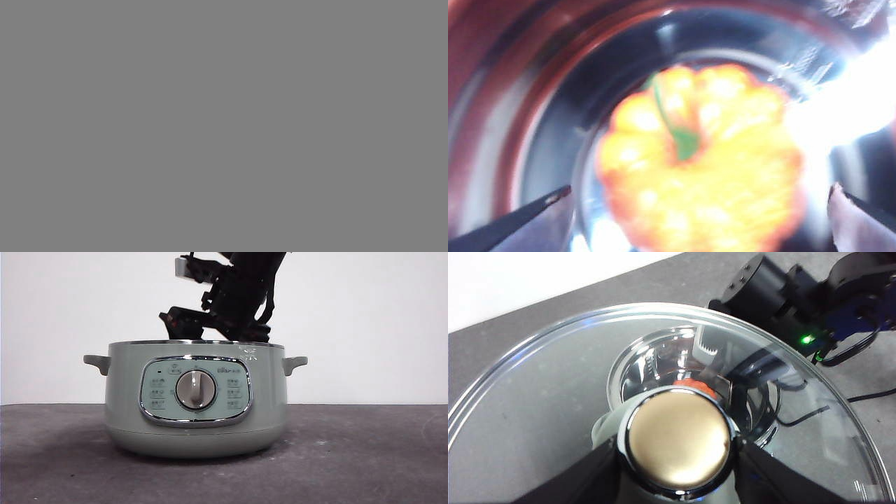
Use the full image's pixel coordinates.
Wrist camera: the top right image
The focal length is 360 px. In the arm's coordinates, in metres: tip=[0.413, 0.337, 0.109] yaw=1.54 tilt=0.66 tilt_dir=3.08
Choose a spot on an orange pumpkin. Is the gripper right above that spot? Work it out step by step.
Orange pumpkin: pixel (700, 170)
Where the gripper would land: (702, 195)
Error right in the image ≈ -0.001 m
Error up in the image ≈ 0.007 m
Image right, in the arm's axes = (cos(yaw), sin(yaw)) = (cos(1.54), sin(1.54)) = (0.031, 1.000)
Image up, in the arm's axes = (-sin(yaw), cos(yaw)) = (-1.000, 0.031)
Move = error right · image right + error up · image up = -0.001 · (0.031, 1.000) + 0.007 · (-1.000, 0.031) = (-0.007, -0.001) m
Target = tip + move = (0.413, 0.337) + (-0.007, -0.001) = (0.406, 0.336) m
Distance to move = √((-0.007)² + (-0.001)²) = 0.007 m
Lined up (within 0.02 m)? 0.007 < 0.02, so yes
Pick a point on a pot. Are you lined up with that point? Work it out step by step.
Pot: pixel (511, 93)
Where the gripper would land: (702, 195)
Error right in the image ≈ -0.086 m
Error up in the image ≈ 0.047 m
Image right, in the arm's axes = (cos(yaw), sin(yaw)) = (cos(1.54), sin(1.54)) = (0.031, 1.000)
Image up, in the arm's axes = (-sin(yaw), cos(yaw)) = (-1.000, 0.031)
Move = error right · image right + error up · image up = -0.086 · (0.031, 1.000) + 0.047 · (-1.000, 0.031) = (-0.050, -0.085) m
Target = tip + move = (0.413, 0.337) + (-0.050, -0.085) = (0.363, 0.252) m
Distance to move = √((-0.050)² + (-0.085)²) = 0.099 m
Lined up (within 0.02 m)? 0.099 ≥ 0.02, so no
